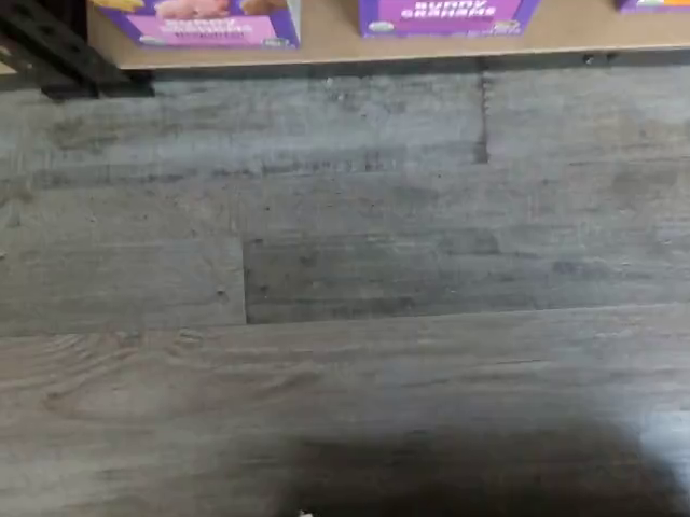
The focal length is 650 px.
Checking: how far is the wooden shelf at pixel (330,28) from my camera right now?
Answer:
About 56.2 centimeters.
